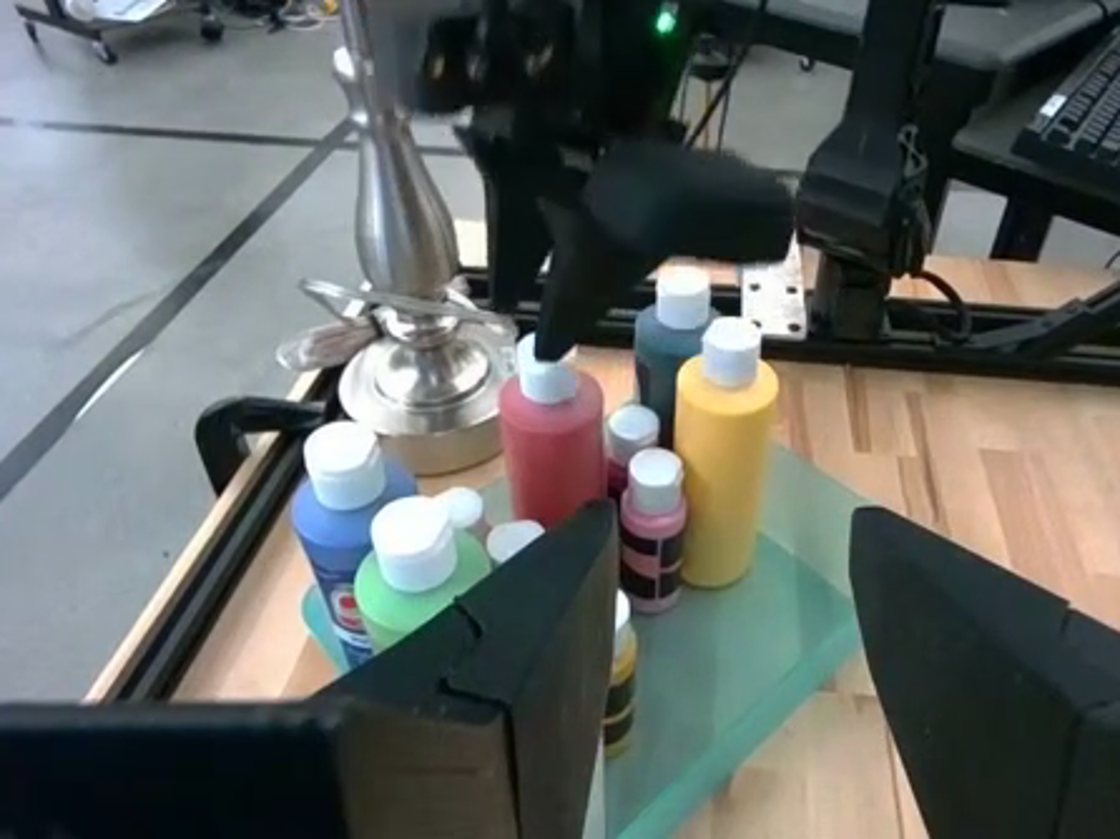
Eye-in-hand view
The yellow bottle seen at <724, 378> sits 38 cm from the camera.
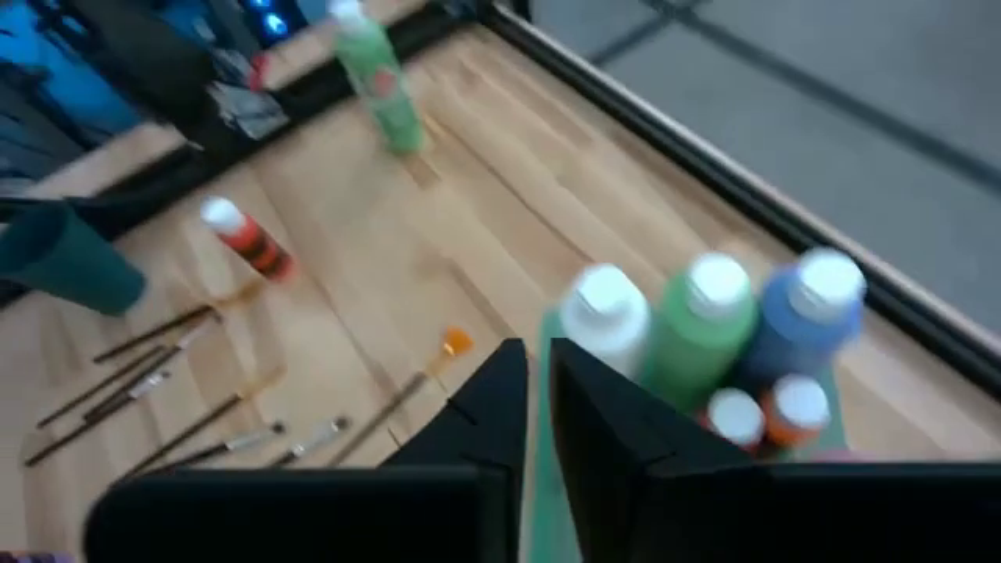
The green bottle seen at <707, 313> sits 26 cm from the camera.
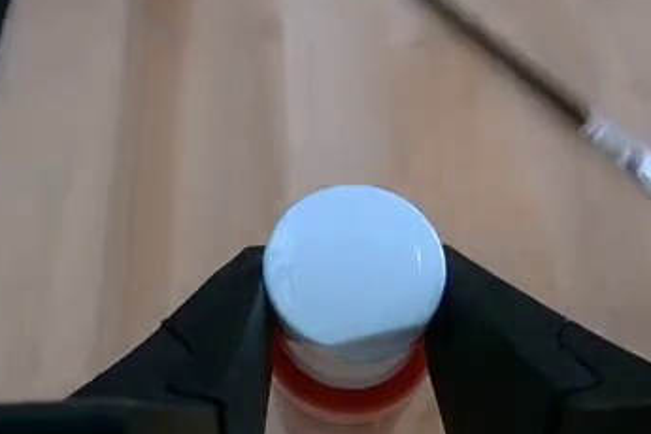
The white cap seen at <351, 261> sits 9 cm from the camera.
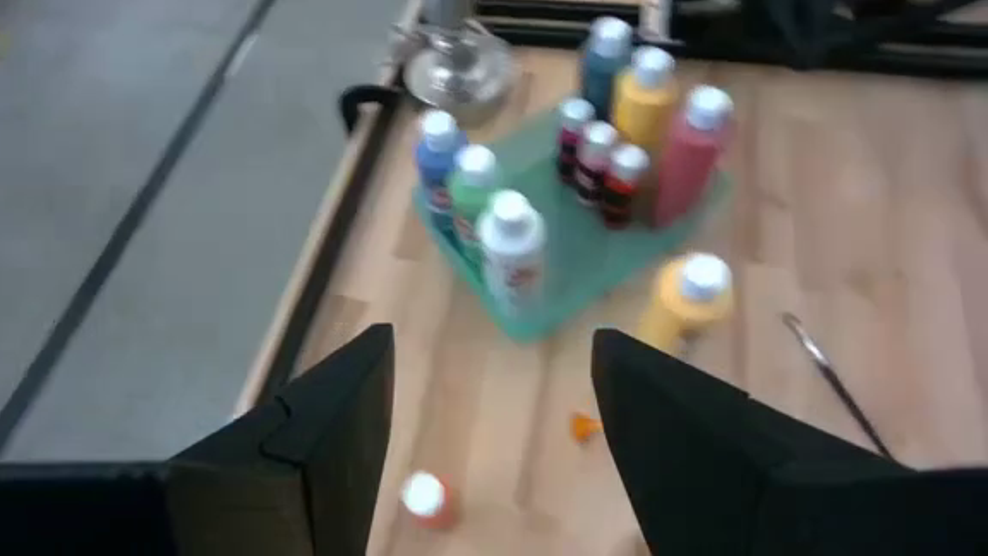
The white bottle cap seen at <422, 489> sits 38 cm from the camera.
